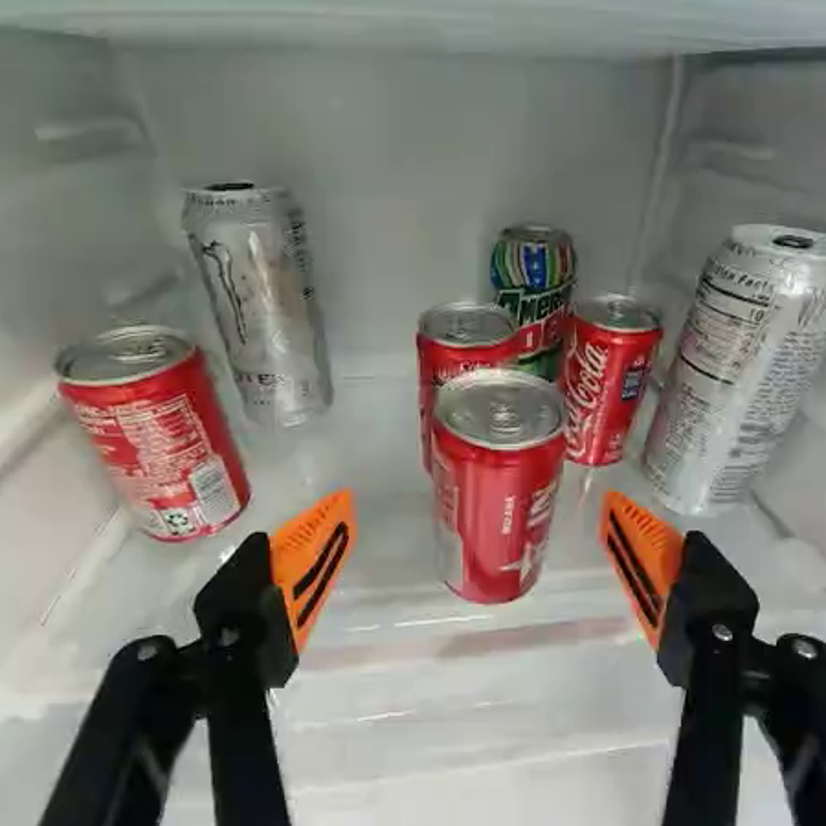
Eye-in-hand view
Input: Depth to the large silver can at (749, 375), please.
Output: It's 20.7 cm away.
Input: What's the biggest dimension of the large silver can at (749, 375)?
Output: close to 16.1 cm
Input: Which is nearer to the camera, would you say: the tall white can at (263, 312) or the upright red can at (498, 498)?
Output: The upright red can sits closer.
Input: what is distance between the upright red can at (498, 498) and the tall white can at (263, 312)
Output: Roughly 19.2 cm in a straight line.
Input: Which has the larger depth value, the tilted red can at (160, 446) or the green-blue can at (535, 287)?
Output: My answer is the green-blue can.
